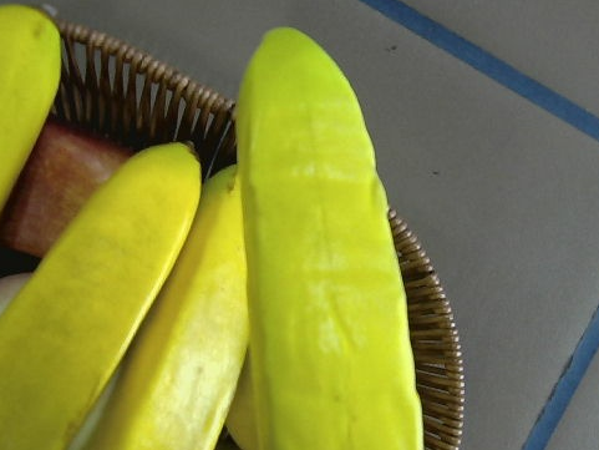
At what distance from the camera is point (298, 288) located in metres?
0.115

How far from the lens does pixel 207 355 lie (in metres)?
0.188

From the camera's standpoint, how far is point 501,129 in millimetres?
291

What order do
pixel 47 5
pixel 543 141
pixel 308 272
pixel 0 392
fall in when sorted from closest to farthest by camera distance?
pixel 308 272 → pixel 0 392 → pixel 47 5 → pixel 543 141

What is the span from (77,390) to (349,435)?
99mm

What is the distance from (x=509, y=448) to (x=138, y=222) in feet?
0.722

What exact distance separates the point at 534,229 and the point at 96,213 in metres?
0.213

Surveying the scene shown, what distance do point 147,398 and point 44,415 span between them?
0.030 meters

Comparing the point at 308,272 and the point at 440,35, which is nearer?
the point at 308,272

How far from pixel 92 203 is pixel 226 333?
0.202 feet

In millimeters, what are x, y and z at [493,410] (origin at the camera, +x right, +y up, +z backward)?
(96, -92, -291)

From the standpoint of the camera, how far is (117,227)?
0.600ft

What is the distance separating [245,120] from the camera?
13.6 cm

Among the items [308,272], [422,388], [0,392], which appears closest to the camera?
[308,272]

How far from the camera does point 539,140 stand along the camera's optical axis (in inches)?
11.51

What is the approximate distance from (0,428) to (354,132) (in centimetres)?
13.0

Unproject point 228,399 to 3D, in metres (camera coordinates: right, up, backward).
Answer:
(-0.024, -0.059, -0.194)

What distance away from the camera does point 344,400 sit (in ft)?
0.354

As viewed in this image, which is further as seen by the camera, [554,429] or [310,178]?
[554,429]

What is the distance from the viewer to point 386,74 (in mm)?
286

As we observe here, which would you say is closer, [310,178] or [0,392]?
[310,178]

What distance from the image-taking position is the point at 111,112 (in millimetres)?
252

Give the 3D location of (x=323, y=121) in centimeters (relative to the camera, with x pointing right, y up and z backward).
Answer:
(0.5, 2.4, -13.1)
